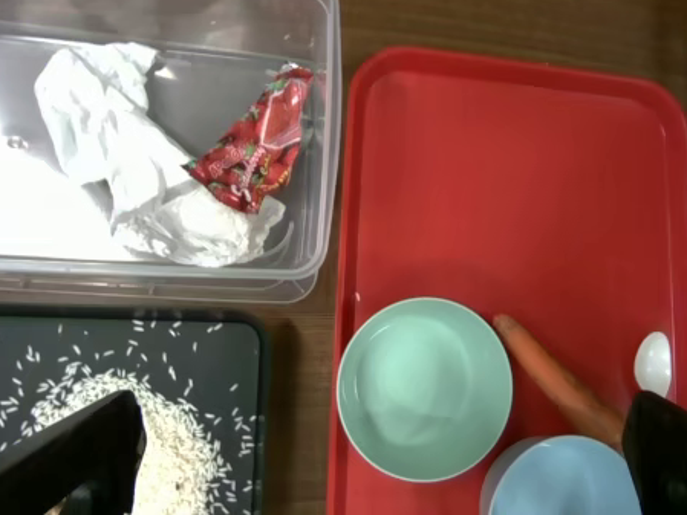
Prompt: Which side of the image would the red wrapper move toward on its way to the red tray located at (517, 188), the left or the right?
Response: right

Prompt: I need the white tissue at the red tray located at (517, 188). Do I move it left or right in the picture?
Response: right

